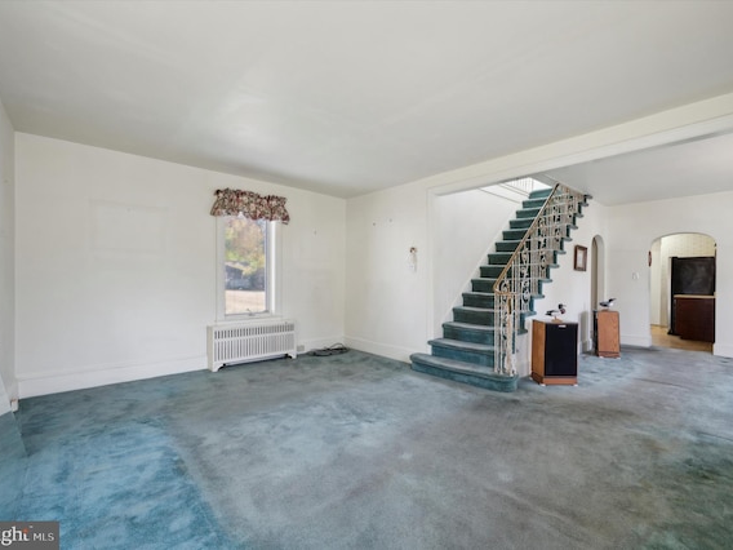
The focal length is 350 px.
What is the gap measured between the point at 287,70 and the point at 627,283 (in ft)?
25.0

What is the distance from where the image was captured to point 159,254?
15.2ft

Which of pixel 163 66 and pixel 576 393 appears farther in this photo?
pixel 576 393

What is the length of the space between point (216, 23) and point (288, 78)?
0.61 metres

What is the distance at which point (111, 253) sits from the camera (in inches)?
170

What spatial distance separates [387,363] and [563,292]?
3.06 metres

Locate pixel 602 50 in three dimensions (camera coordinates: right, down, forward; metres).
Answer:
(1.50, -1.42, 2.14)

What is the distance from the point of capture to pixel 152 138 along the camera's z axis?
12.7ft

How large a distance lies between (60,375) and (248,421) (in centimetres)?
243

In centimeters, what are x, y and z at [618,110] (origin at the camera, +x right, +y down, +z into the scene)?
(219, -143, 291)

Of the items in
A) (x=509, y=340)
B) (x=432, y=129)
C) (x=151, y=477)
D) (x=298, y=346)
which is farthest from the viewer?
(x=298, y=346)

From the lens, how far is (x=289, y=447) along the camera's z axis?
272 cm

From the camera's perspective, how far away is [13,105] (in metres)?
3.18

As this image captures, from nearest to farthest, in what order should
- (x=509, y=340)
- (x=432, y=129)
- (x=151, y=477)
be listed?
(x=151, y=477)
(x=432, y=129)
(x=509, y=340)

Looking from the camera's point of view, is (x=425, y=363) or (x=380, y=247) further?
(x=380, y=247)

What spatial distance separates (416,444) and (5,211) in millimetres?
4212

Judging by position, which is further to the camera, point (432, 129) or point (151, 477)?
point (432, 129)

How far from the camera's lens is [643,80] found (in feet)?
8.07

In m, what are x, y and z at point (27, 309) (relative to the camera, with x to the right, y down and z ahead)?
(-3.55, 0.36, 3.86)

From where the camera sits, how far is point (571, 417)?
3.21 m

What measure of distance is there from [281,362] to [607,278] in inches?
266

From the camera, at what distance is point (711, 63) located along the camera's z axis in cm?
224

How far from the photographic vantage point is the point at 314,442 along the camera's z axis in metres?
2.80
